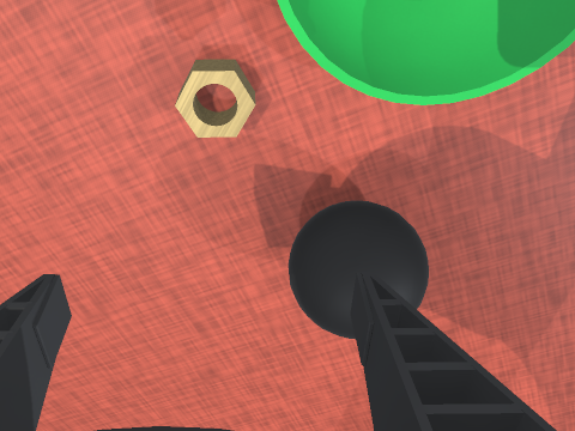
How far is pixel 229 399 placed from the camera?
1.002 ft

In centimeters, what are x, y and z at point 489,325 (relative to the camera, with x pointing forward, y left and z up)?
(28.1, -10.6, -5.8)

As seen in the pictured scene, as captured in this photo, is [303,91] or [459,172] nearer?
[303,91]

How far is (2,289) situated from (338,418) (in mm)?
207

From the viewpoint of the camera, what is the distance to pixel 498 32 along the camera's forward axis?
0.573ft

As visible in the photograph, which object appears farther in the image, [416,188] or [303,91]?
[416,188]

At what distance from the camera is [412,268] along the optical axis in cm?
19.5

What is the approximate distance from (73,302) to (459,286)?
195 millimetres

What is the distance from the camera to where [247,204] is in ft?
0.75

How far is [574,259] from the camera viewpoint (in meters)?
0.26

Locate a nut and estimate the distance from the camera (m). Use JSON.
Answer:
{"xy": [207, 117], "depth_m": 0.197}

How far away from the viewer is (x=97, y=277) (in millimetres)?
248

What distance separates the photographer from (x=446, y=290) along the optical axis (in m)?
0.27

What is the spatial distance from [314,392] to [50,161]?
0.641 feet

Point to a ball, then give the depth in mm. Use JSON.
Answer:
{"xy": [349, 252], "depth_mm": 191}

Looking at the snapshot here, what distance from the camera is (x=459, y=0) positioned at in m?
0.18

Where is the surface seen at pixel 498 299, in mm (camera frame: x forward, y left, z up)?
(271, -107, -43)

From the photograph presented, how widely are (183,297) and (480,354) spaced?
0.548ft

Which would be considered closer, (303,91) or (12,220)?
(303,91)
